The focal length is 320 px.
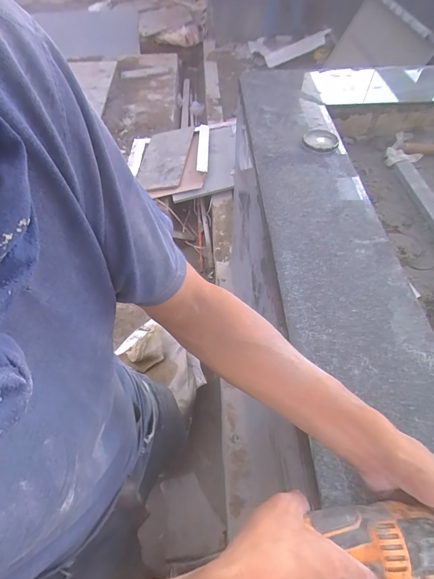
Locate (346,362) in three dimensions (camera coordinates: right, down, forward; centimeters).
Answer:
(19.1, 10.8, 47.6)

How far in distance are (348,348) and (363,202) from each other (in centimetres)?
35.4

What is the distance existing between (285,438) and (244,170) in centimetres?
179.5

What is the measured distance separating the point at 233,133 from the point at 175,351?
181.0 cm

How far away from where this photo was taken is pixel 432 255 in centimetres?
76.0

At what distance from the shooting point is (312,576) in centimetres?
24.8

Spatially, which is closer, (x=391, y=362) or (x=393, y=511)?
(x=393, y=511)

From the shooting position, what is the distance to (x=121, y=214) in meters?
0.217

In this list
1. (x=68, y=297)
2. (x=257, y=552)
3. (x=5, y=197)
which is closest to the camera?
(x=5, y=197)

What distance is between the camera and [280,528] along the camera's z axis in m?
0.268

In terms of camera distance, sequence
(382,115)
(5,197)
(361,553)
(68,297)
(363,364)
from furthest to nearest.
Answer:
(382,115) > (363,364) > (361,553) > (68,297) > (5,197)

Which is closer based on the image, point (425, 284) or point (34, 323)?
point (34, 323)

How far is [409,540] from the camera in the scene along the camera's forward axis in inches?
11.28

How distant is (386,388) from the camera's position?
1.496 ft

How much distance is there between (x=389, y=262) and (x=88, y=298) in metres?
0.544

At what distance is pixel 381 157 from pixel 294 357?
90.3 centimetres

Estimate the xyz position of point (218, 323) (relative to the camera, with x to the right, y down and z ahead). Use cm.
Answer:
(0.1, 3.6, 33.7)

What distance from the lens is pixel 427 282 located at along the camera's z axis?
28.33 inches

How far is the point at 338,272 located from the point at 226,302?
0.314 meters

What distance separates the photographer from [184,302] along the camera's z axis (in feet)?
1.112

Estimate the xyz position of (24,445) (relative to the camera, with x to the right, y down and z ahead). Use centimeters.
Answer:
(-10.0, 8.1, 16.8)

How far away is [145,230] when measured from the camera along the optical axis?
9.71 inches

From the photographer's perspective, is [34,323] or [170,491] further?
[170,491]
